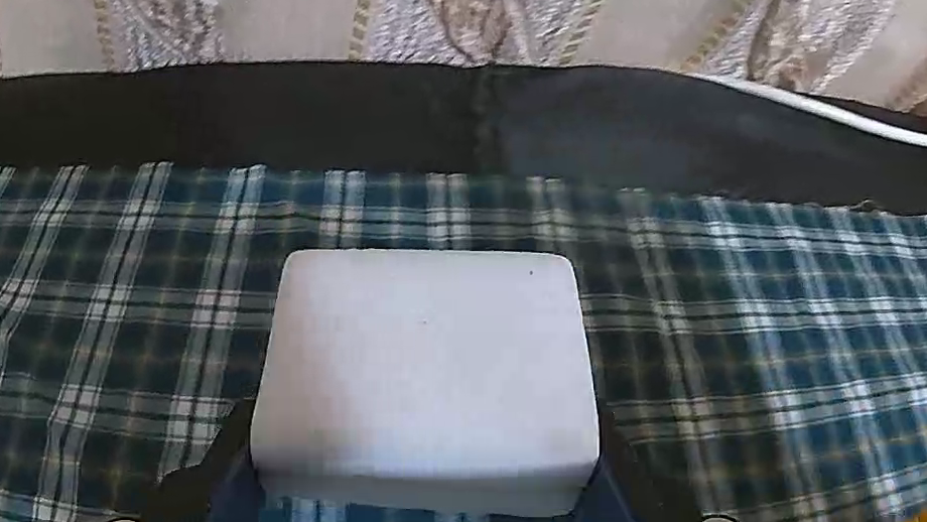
How far should the jaws open to grab the white foam block located at (429,380)? 5.8 centimetres
Give me the depth of the white foam block located at (429,380). 10.4 centimetres
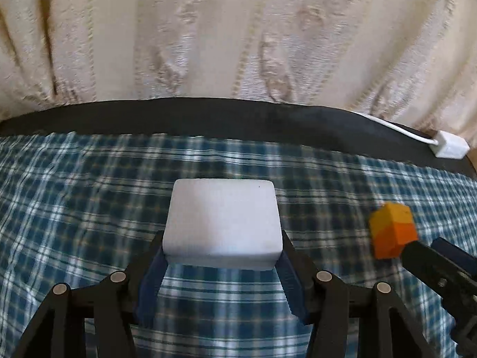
Give me the depth of the white foam block located at (226,223). 10.2 centimetres
